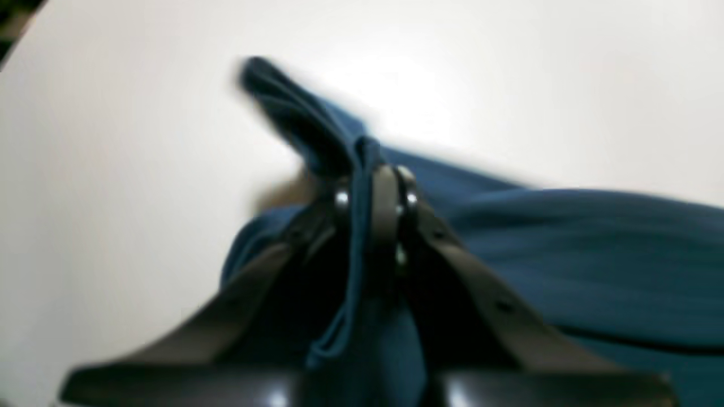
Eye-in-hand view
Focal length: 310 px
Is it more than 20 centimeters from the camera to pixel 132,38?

Yes.

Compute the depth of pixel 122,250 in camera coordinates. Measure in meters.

About 0.196 meters.

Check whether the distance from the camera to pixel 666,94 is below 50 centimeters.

Yes.

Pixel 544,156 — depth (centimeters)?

About 22.1 centimeters.

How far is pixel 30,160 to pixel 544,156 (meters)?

About 0.375 meters.

